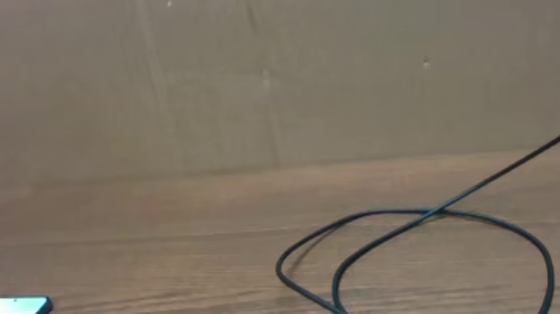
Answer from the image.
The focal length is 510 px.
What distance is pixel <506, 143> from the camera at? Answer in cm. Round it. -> around 59 centimetres
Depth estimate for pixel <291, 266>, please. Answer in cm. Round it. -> around 45 centimetres
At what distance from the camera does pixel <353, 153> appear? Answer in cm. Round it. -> around 64 centimetres
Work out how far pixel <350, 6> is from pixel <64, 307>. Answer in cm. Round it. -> around 43 centimetres
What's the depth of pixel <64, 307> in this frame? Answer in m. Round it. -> around 0.46 metres
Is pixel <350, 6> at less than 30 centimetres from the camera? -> nope
